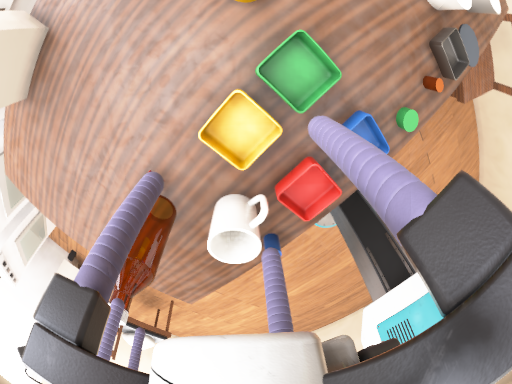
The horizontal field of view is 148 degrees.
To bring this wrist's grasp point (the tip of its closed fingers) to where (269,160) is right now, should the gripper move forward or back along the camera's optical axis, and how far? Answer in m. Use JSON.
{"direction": "forward", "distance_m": 0.188}

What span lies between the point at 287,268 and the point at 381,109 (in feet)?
5.567

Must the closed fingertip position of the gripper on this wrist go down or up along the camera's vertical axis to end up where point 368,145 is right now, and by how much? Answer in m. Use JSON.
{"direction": "up", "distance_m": 0.017}

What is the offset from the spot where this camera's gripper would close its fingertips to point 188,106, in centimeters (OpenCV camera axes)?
(-9.6, -13.0, 12.9)

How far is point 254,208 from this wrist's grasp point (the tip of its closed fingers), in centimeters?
21.6

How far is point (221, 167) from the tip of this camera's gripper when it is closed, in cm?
20.1

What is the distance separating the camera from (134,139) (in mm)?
288

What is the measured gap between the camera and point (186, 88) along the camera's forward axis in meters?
0.254

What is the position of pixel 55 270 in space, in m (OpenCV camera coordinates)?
(-2.348, 0.919, 1.316)

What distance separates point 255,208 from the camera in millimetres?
362

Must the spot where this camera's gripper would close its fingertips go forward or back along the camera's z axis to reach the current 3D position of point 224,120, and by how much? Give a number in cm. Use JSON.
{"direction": "forward", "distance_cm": 14.3}

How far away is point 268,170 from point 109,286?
302mm

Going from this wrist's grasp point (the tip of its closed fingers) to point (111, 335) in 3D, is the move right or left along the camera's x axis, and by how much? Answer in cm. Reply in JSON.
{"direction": "left", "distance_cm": 14.4}

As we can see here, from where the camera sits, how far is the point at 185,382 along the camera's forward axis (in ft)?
0.081

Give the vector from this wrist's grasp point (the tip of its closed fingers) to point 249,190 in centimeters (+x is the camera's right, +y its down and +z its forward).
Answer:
(-0.5, -0.3, 21.8)

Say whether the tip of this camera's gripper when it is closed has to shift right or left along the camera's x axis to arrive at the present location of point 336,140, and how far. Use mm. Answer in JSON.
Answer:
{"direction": "right", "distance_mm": 41}

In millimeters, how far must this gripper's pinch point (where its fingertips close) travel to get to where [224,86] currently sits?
198

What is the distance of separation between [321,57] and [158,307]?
306.8cm

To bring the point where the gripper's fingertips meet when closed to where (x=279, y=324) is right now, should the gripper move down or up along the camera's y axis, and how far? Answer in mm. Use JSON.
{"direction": "down", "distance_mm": 87}

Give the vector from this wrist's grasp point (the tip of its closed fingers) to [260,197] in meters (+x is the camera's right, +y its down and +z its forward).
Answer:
(0.014, 0.009, 0.181)
